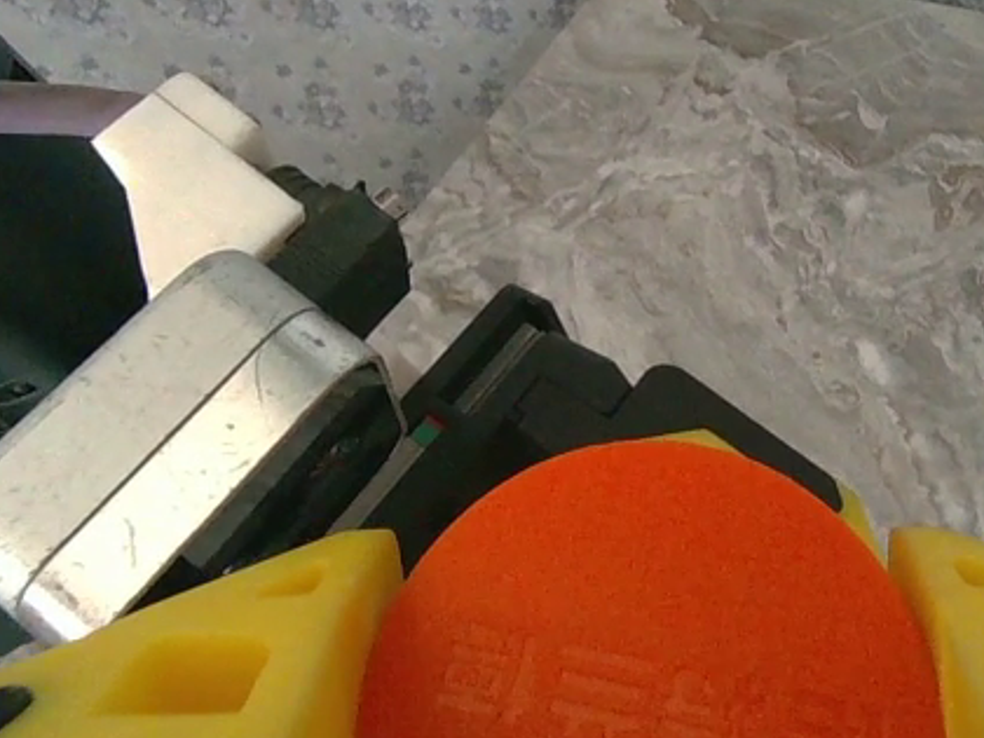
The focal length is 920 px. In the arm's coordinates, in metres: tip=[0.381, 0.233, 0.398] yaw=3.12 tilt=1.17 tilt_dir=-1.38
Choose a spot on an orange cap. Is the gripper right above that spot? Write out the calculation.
Orange cap: pixel (650, 622)
Spot straight below the gripper: (639, 584)
Gap right in the picture ≈ 0.008 m
Gap up in the picture ≈ -0.009 m
Picture right, in the arm's axes = (cos(yaw), sin(yaw)) = (cos(3.12), sin(3.12)) = (-1.000, 0.022)
Picture up, in the arm's axes = (-sin(yaw), cos(yaw)) = (-0.022, -1.000)
Move = gap right × picture right + gap up × picture up = 0.008 × (-1.000, 0.022) + (-0.009) × (-0.022, -1.000) = (-0.008, 0.009) m
Goal = tip + move = (0.381, 0.233) + (-0.008, 0.009) = (0.373, 0.242) m
Length of the move = √((-0.008)² + 0.009²) = 0.012 m
Lined up (within 0.02 m)? 0.012 < 0.02, so yes
